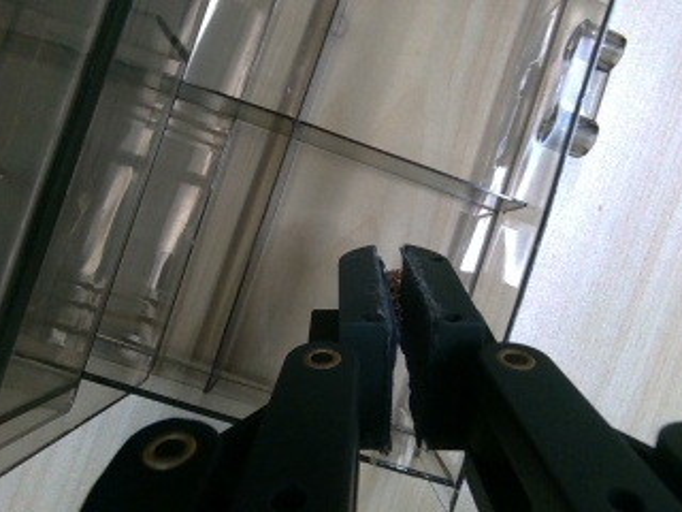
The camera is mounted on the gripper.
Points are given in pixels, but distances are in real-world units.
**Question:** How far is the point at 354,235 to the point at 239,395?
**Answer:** They're about 58 mm apart.

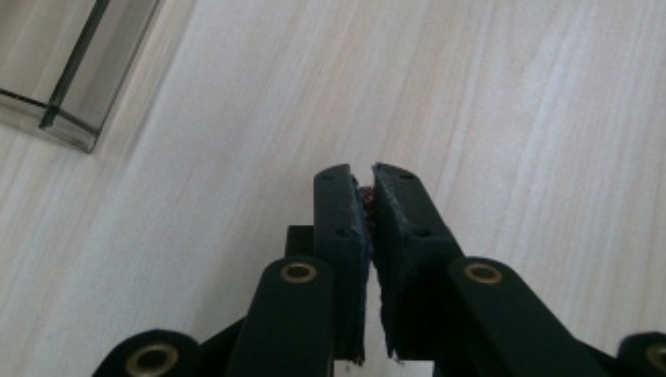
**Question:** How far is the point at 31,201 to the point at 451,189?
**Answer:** They're about 139 mm apart.

